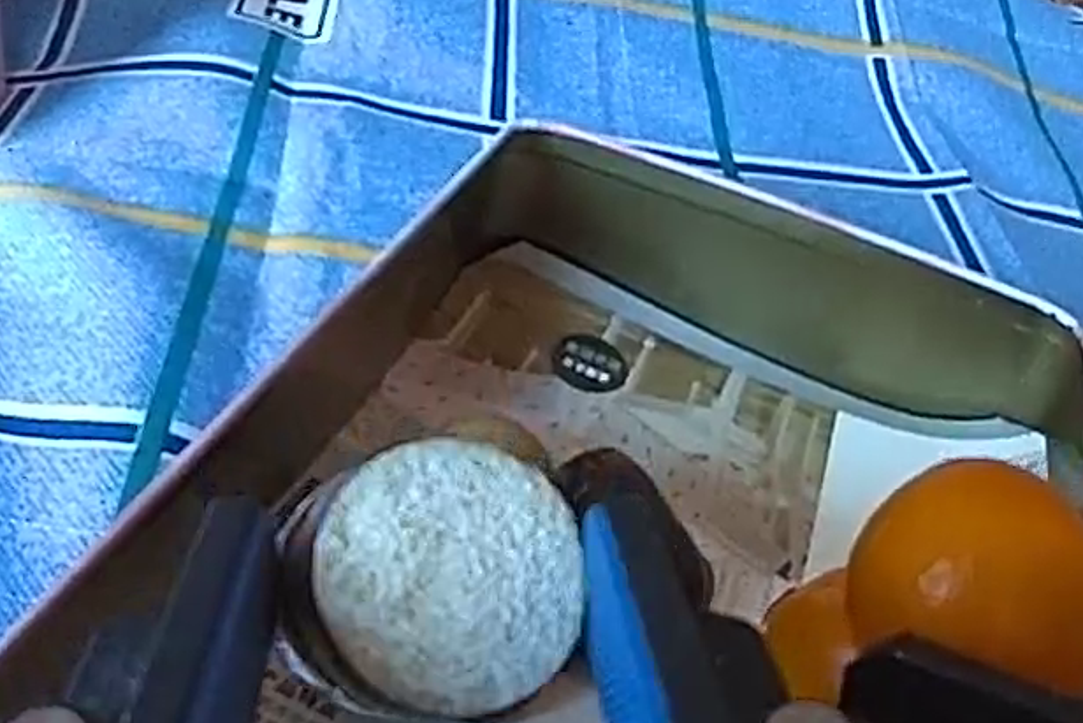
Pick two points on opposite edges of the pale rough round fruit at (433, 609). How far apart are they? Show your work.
Physical size ≈ 3.2 cm
Opposite edges: (433, 433), (433, 718)
Size in the image = 718 - 433 = 285 px
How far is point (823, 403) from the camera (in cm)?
25.3
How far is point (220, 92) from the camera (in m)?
0.33
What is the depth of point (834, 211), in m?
0.33
